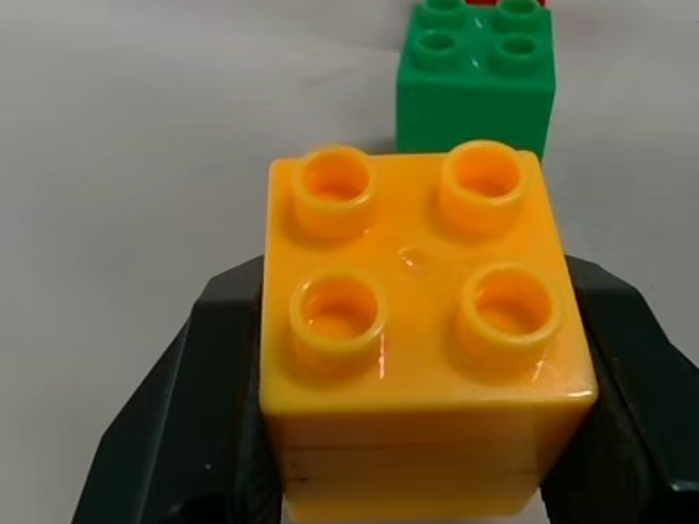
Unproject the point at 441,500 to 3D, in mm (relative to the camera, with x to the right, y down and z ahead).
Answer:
(11, 28, 83)

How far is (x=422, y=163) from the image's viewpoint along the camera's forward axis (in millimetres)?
82

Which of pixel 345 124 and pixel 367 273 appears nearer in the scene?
pixel 367 273

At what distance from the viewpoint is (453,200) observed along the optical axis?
7.6 centimetres

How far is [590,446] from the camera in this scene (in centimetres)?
6.9

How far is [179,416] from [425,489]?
0.102ft

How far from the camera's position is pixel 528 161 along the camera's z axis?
8.1 cm

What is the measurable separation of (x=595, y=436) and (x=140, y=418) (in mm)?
44

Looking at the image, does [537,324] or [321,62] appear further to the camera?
[321,62]

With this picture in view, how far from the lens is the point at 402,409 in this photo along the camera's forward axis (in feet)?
0.22

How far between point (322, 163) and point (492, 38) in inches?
3.71

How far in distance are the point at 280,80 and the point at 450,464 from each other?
0.17 meters

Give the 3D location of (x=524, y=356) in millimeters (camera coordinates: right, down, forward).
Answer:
(16, 9, 66)

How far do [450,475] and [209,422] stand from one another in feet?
0.10

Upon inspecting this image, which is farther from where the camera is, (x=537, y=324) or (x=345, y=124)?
(x=345, y=124)

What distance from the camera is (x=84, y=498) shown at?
0.198 feet

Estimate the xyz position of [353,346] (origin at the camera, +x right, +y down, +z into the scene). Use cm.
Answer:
(0.0, 0.8, 6.5)

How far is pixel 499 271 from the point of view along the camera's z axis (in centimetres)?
6.9

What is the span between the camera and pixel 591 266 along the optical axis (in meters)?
0.09

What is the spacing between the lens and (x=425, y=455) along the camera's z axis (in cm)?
7.4

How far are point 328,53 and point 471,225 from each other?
16.5 cm
